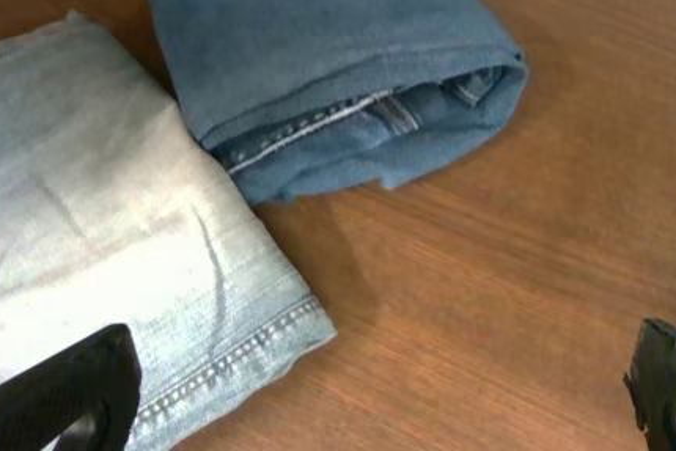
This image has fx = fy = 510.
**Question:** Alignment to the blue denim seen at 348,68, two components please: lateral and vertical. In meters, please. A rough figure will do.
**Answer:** Left: 0.02 m / up: 0.00 m

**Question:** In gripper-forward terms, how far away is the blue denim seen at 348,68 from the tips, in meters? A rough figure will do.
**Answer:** About 0.20 m

